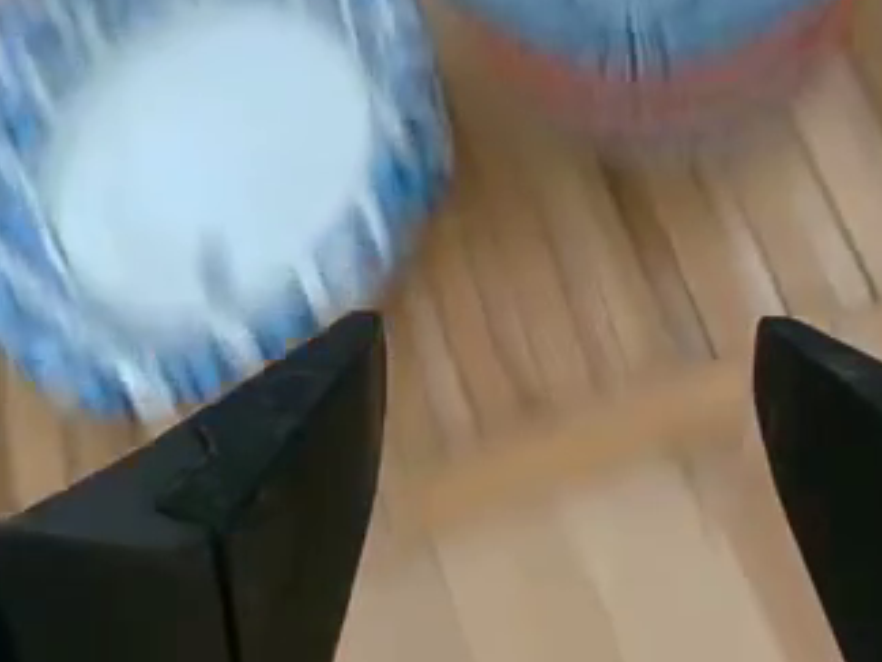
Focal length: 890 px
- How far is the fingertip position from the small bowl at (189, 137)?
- About 246 mm
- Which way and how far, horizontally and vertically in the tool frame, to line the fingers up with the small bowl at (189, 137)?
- Left by 123 mm and down by 35 mm
